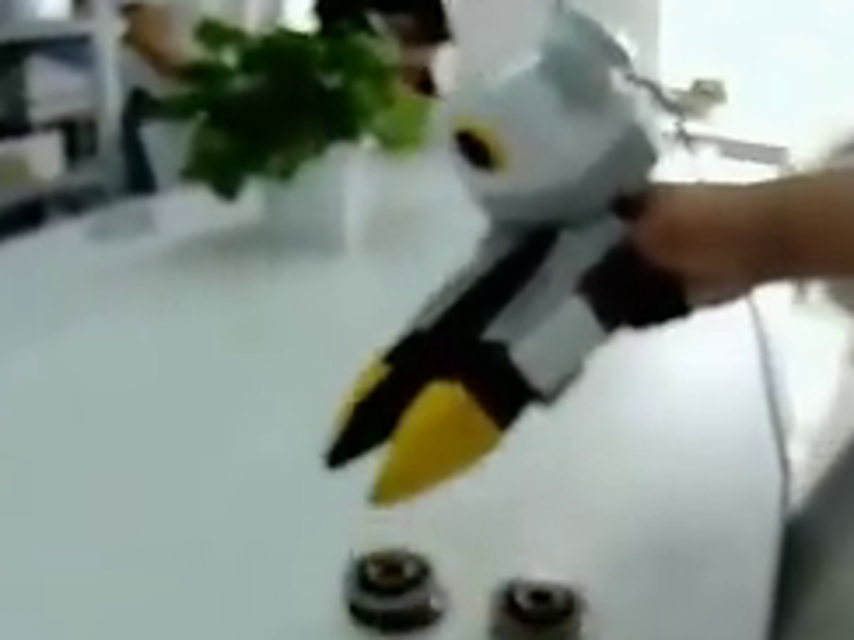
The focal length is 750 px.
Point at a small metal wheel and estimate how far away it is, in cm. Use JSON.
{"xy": [397, 596], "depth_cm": 30.3}
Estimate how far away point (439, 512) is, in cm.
38.9
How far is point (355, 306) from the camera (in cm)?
70.3
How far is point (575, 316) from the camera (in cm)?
26.1
